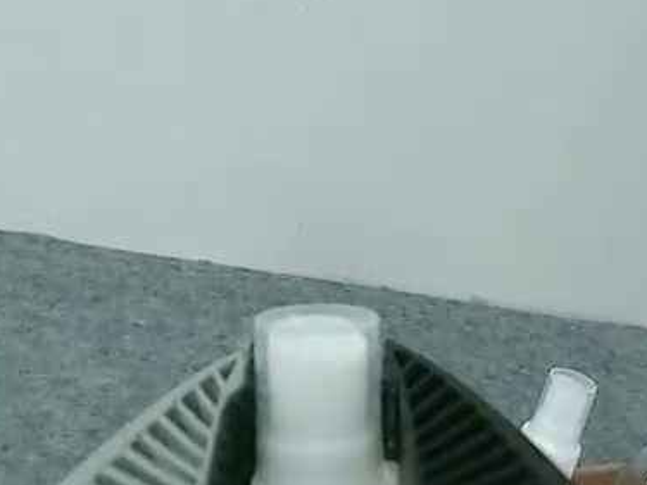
I need to know: is the spot at (261, 422) nearer the camera than the spot at (306, 71) is?
Yep
What depth does the camera see the plain off-white wall at (502, 30) at? Answer in centimetres.
51.6 centimeters
How far from the plain off-white wall at (502, 30) is the spot at (306, 71)? Answer in centimetres.
13.7 centimeters
Tell me whether the spot at (16, 21) is closer to the camera than the spot at (233, 223).
Yep
How far is the spot at (482, 87) from where the picture was taken? Answer in centimetres.
54.5 centimeters
